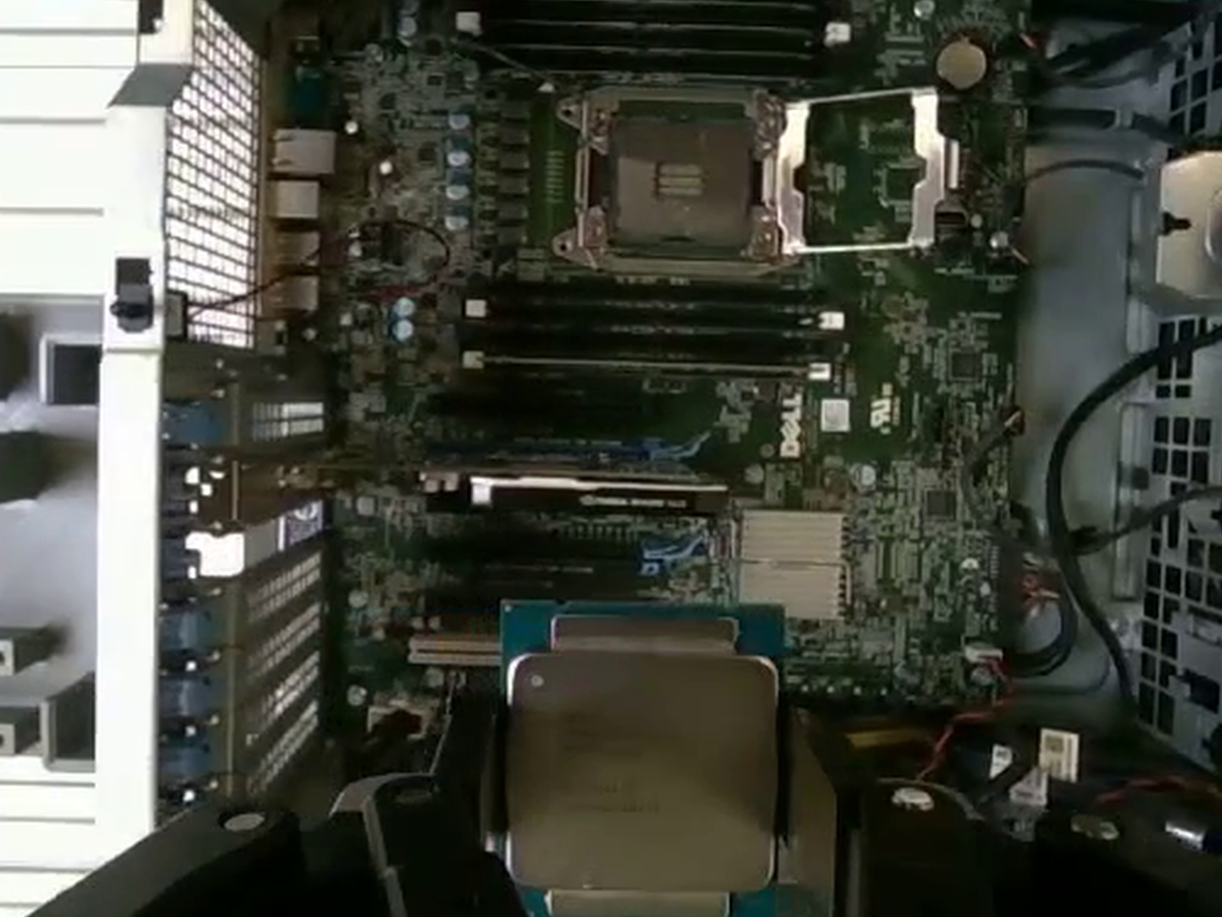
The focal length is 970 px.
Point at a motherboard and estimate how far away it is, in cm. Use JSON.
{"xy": [664, 252], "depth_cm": 40.1}
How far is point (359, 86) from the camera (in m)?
0.401
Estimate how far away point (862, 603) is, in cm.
40.7
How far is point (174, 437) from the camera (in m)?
0.280
